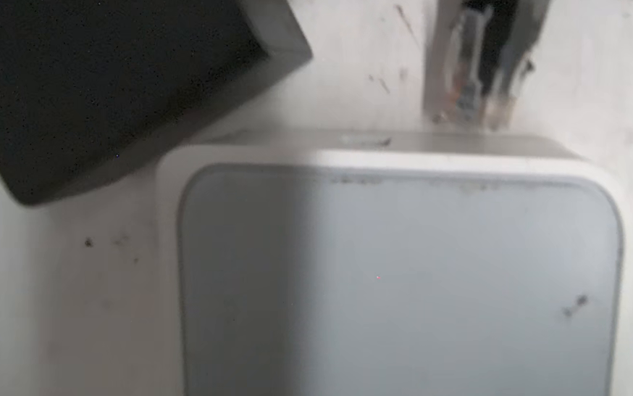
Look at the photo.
From the camera, how far is the point at (245, 54) (inches)?
In this image, the depth of the point at (245, 54) is roughly 2.7 inches.
I need to know: is the point at (379, 79) over 7 inches from the camera? Reply YES or NO.
NO.
How far is the point at (445, 167) from me, looking through this camera (inches)?
The camera depth at the point at (445, 167) is 2.6 inches.
How far does the camera sit from the point at (541, 315) (inches)?
The estimated depth of the point at (541, 315) from the camera is 2.7 inches.
Along the viewing direction, how far away is the point at (116, 135) (inches)?
From the viewpoint of this photo, the point at (116, 135) is 3.1 inches away.
What's the depth to the point at (531, 189) (inches)?
Looking through the camera, the point at (531, 189) is about 2.6 inches away.
